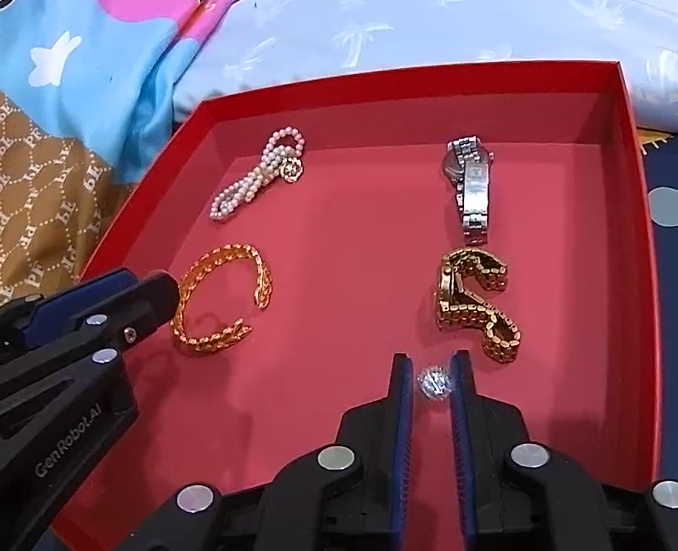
<question>Is pixel (275,35) more remote from the camera than pixel (616,275)?</question>
<answer>yes</answer>
<question>what depth is pixel (226,170) at
Round it.</question>
<answer>Relative to the camera, pixel (226,170) sits at a depth of 29 centimetres.</answer>
<question>Along the viewing direction, how far away is pixel (253,319)? Round it.</question>
<answer>The range from the camera to pixel (253,319) is 21 centimetres.</answer>
